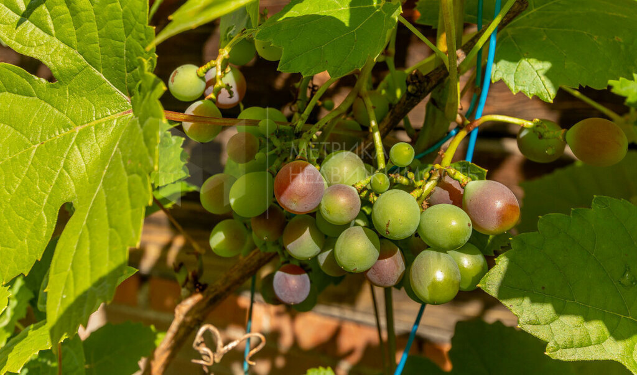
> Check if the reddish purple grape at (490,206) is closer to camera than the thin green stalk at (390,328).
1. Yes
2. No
1
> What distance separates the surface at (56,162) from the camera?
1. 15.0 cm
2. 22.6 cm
1
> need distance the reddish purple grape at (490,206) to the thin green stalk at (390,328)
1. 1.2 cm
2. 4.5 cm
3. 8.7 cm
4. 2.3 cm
3
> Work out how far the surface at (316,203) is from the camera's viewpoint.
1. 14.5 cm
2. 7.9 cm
1
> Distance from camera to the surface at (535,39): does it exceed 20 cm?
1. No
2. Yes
1
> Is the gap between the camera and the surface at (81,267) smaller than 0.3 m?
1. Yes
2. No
1
